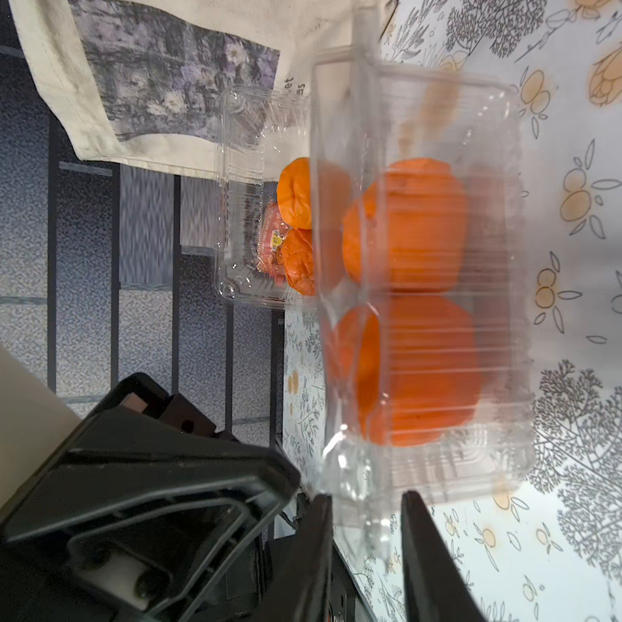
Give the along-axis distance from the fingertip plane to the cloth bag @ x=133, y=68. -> 334 millimetres.
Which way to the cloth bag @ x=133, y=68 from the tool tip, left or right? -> Left.
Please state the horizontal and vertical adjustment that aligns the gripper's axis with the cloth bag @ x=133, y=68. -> Left 222 millimetres; up 135 millimetres.
